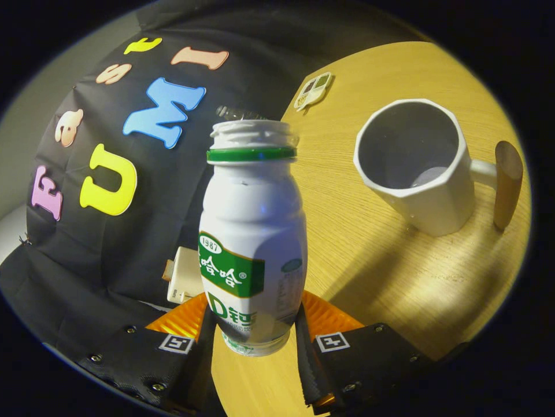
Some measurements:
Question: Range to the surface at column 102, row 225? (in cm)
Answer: 54 centimeters from the camera.

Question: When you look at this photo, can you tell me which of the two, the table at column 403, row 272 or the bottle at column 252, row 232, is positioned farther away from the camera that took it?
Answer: Looks like the table.

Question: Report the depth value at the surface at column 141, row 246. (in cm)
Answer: Estimated at 63 centimeters.

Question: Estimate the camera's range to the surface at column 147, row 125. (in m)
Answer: Estimated at 0.56 meters.

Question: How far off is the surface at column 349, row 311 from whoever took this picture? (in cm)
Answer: Close to 14 centimeters.

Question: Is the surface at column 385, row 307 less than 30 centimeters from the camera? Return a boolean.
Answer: True

